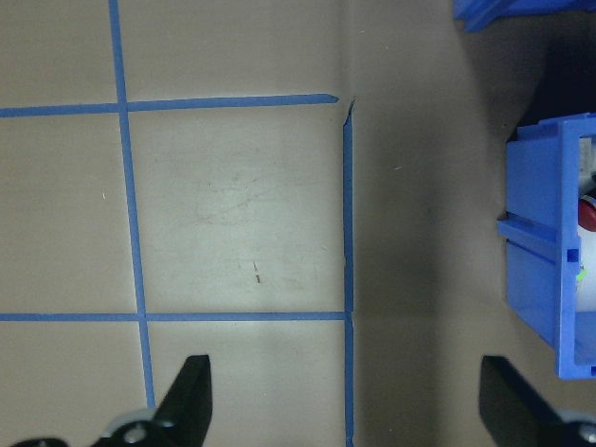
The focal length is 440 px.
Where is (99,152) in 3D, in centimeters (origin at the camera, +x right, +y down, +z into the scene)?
(-21.6, -7.7, 48.0)

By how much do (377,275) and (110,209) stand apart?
30.4 cm

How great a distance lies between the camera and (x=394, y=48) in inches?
17.34

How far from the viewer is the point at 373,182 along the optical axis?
0.463 metres

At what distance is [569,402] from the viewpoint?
1.593ft

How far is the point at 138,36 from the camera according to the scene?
1.500 feet

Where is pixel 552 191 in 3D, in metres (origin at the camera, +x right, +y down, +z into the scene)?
(0.203, -0.025, 0.348)

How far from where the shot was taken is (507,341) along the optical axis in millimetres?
480

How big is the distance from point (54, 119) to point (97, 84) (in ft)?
0.205

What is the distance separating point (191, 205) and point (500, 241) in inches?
13.16

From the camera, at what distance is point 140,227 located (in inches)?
19.30

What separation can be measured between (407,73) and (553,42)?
144 millimetres

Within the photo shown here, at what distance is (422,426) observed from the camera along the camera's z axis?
50.4 centimetres

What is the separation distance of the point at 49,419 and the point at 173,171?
34.8 centimetres

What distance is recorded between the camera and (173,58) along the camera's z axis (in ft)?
1.503

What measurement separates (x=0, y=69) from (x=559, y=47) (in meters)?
0.580

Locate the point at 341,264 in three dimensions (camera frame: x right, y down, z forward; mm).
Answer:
(48, 45, 480)

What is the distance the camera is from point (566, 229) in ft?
1.067
